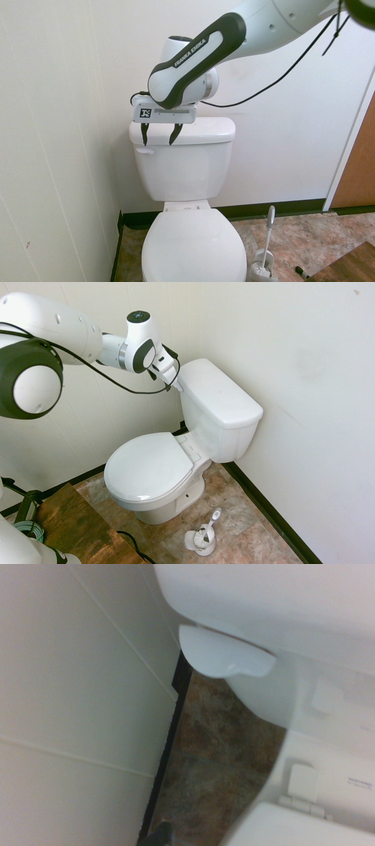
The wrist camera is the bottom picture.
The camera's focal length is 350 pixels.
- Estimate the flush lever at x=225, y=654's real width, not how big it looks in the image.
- 3.1 cm
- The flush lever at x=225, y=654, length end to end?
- 6.8 cm
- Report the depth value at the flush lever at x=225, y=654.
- 25.3 cm
